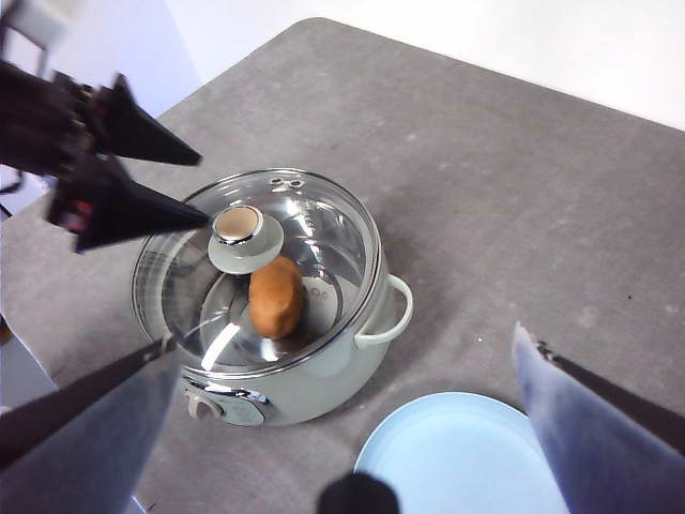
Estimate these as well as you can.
fingertips to the lid at 188,302 under 90 cm? Answer in JSON. -> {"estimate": true}
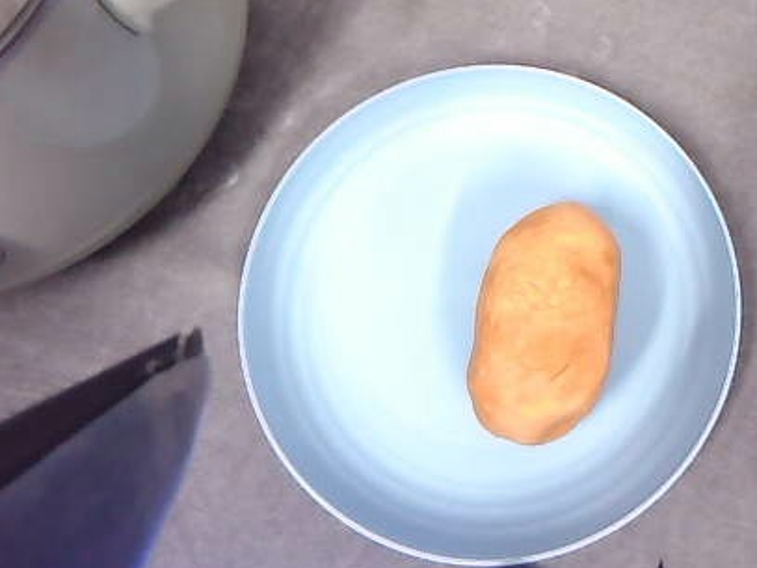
fingertips to the pale blue plate at 382,228 under 51 cm? Answer in JSON. -> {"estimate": true}
